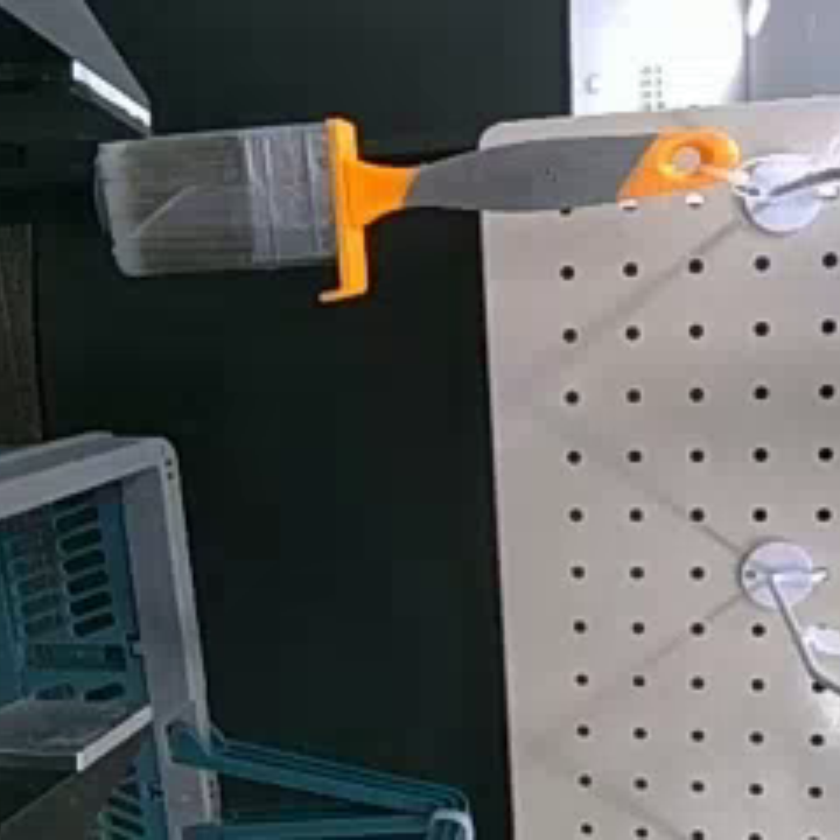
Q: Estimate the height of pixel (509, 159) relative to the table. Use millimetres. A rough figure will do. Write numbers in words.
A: one hundred eight millimetres
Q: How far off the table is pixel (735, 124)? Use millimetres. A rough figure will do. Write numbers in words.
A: twenty-eight millimetres
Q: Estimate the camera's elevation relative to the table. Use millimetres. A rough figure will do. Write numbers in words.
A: three hundred eighty-one millimetres
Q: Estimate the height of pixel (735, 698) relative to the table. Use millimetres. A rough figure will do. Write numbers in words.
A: twenty-one millimetres
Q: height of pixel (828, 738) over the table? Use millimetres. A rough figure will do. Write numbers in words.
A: twenty-two millimetres
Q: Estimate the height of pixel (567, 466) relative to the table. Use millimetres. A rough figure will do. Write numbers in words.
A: twenty-one millimetres
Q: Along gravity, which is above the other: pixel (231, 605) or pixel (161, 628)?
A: pixel (161, 628)
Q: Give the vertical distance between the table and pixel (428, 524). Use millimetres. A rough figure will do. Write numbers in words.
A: zero millimetres
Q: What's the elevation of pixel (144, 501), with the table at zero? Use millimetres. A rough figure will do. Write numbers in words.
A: one hundred twenty-one millimetres
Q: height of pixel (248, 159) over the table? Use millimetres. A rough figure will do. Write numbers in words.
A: one hundred thirteen millimetres
